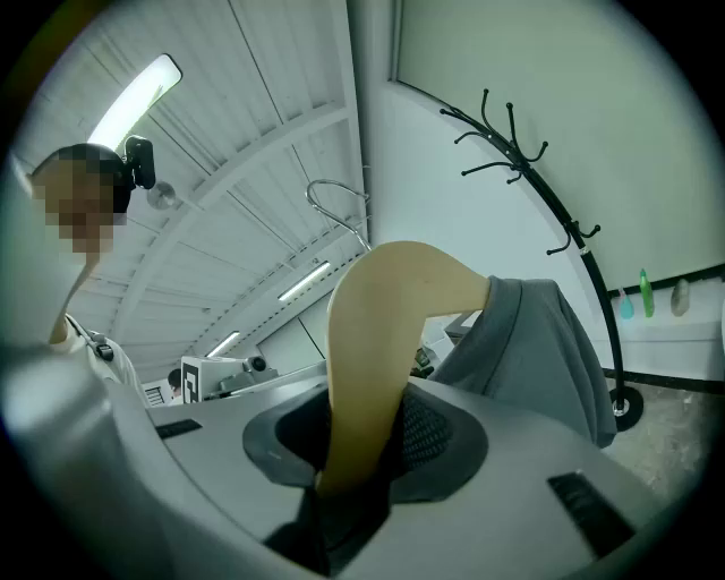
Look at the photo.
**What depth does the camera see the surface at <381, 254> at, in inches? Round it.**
4 inches

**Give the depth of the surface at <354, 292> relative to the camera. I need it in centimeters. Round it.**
9 centimeters

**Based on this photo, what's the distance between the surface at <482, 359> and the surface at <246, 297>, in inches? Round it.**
140 inches

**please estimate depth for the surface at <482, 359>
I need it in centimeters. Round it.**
10 centimeters

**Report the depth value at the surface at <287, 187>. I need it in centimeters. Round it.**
159 centimeters

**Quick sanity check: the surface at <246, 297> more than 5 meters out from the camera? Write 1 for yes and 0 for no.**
0

